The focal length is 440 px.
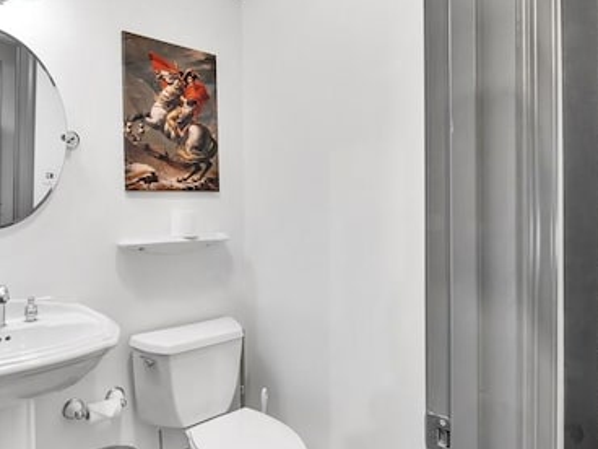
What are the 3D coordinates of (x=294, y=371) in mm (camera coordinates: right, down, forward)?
(-25, 651, 1975)

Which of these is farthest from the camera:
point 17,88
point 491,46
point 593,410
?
point 17,88

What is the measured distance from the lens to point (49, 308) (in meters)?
1.55

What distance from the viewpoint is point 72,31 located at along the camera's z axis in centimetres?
161

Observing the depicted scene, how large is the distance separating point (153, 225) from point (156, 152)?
32 cm

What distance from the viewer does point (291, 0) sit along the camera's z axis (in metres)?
1.90

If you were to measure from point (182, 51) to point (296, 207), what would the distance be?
0.87 m

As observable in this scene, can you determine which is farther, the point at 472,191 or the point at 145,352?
the point at 145,352

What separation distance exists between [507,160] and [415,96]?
980 mm

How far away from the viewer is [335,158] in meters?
1.77

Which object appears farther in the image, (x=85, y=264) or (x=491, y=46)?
(x=85, y=264)

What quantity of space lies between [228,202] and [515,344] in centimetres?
167

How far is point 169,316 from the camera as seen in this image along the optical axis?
6.26 feet

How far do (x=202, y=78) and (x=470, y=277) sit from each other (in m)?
1.71

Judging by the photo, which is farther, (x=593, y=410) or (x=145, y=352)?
(x=145, y=352)

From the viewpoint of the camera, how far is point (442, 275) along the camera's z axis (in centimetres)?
66

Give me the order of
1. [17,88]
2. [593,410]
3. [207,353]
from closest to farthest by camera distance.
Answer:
1. [593,410]
2. [17,88]
3. [207,353]

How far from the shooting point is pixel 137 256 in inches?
71.3

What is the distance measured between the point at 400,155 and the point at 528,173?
3.19 feet

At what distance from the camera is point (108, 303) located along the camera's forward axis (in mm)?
1720

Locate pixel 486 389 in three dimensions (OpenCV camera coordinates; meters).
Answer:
(0.25, 0.22, 0.63)

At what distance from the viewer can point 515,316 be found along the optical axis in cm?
61

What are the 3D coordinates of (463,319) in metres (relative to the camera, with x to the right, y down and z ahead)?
(0.23, 0.13, 0.64)
